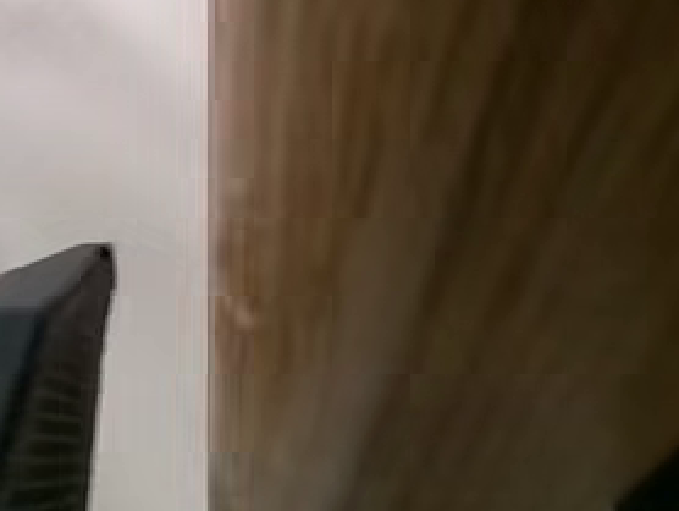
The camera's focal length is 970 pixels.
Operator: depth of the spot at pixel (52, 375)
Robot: Approximately 7.2 cm.
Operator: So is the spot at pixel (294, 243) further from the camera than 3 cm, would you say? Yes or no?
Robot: Yes.
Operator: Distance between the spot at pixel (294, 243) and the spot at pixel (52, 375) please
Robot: Approximately 2.4 cm.
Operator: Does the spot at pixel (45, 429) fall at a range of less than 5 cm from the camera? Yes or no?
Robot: No.
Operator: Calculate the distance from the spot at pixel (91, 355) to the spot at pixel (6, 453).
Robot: Approximately 2.0 cm.
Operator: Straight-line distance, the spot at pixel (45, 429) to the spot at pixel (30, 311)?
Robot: Approximately 0.9 cm.
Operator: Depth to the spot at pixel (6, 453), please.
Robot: Approximately 6.3 cm.
